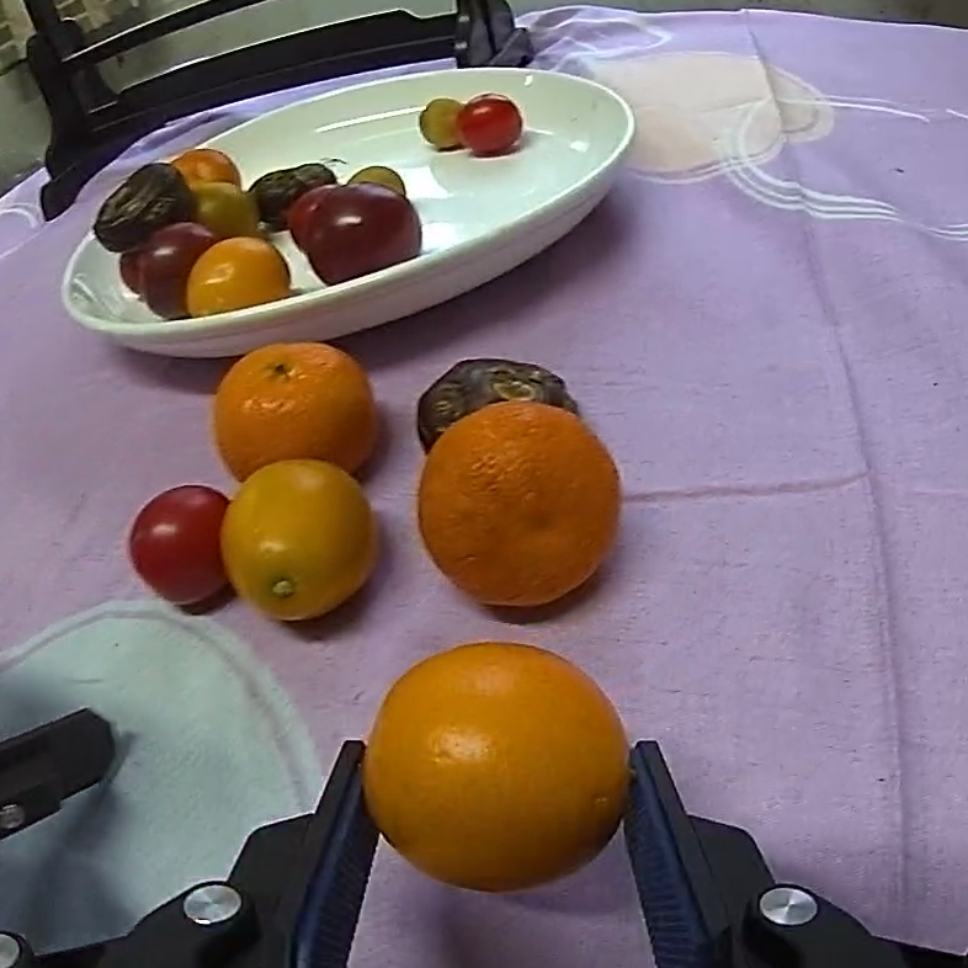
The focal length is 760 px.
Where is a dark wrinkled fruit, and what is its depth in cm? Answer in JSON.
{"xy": [474, 384], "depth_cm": 19.2}
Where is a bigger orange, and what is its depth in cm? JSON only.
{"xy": [495, 767], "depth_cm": 9.9}
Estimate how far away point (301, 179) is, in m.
0.298
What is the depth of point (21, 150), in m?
1.153
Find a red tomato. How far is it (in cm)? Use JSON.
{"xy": [174, 535], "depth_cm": 17.5}
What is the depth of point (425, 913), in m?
0.134
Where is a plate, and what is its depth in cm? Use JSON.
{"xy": [474, 190], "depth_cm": 30.2}
